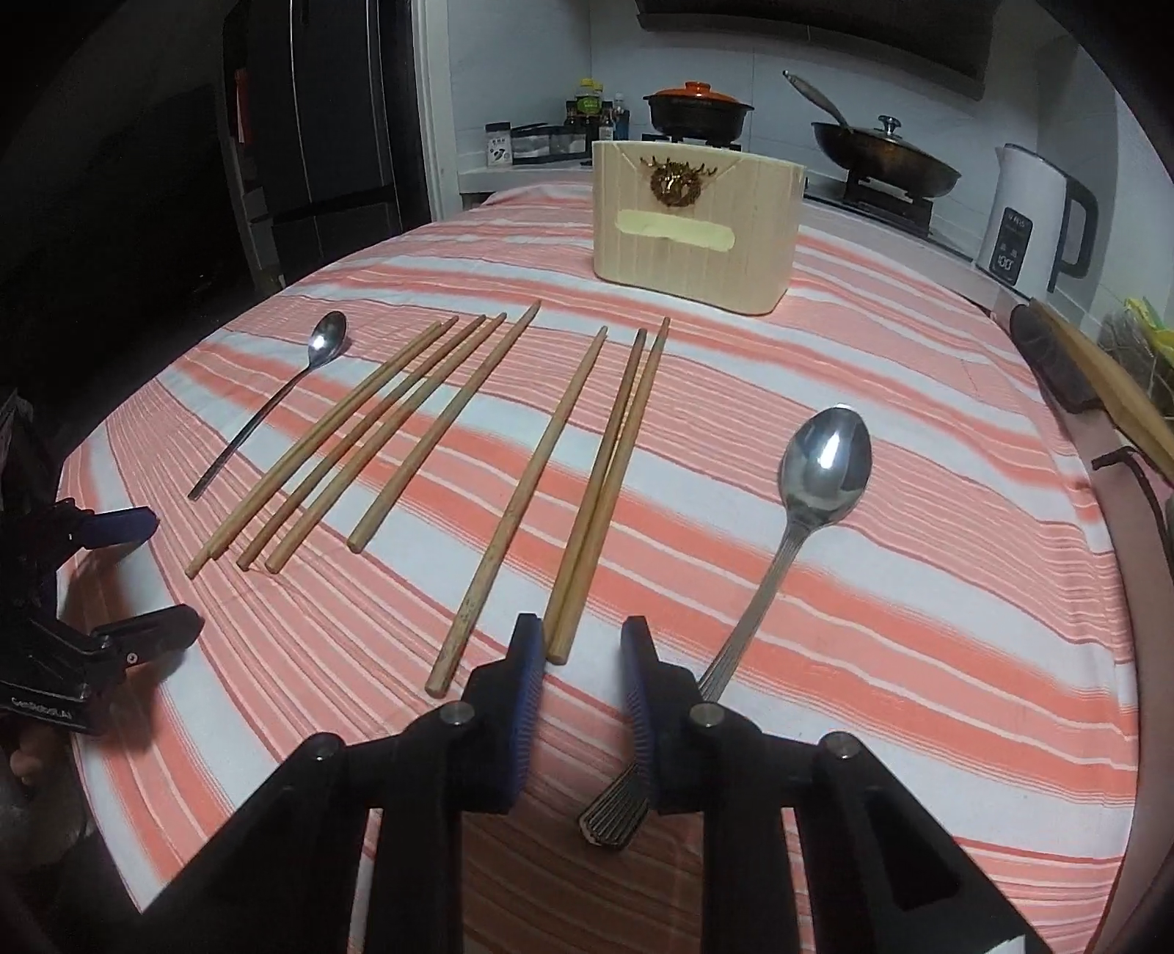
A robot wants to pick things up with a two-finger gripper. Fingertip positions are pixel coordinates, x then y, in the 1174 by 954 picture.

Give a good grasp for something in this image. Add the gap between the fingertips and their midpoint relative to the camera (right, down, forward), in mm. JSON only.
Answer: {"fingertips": [[770, 435], [882, 507]], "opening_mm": 63, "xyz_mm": [110, -17, 179]}

